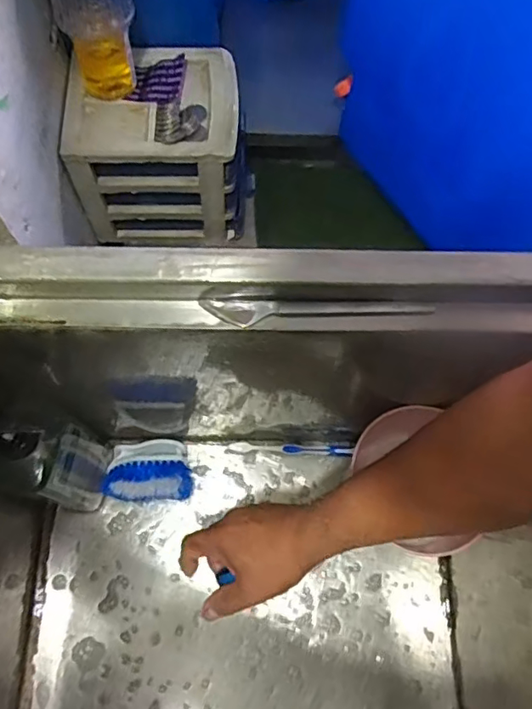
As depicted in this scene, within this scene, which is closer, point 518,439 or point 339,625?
point 518,439

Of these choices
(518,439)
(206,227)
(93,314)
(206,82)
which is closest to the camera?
(518,439)

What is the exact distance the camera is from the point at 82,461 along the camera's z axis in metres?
0.684

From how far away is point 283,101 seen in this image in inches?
31.46

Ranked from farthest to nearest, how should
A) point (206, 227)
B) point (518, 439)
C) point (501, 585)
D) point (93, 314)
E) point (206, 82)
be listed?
point (501, 585) > point (206, 227) > point (206, 82) > point (93, 314) > point (518, 439)

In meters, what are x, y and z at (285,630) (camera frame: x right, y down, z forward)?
(0.025, 0.345, 0.692)

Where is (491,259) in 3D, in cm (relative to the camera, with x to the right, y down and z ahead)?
(15.9, -6.7, 38.9)

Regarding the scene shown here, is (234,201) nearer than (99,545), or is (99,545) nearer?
(234,201)

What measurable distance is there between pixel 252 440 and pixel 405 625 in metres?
0.304

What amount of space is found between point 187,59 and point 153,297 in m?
0.314

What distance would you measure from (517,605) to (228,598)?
1.520 feet

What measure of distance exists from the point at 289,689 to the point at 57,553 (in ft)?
1.103

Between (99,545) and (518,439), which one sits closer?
(518,439)

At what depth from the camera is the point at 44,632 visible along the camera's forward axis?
2.241ft

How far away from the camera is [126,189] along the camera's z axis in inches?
22.91

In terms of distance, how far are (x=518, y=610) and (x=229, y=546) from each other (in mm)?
473

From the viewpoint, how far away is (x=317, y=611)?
2.296 ft

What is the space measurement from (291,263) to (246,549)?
9.80 inches

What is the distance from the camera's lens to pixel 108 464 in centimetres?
72.8

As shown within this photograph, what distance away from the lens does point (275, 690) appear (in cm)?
67.1

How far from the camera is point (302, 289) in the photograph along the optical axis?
391 millimetres

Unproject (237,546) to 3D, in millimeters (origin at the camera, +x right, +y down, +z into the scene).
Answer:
(-25, 165, 476)

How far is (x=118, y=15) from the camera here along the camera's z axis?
1.605ft
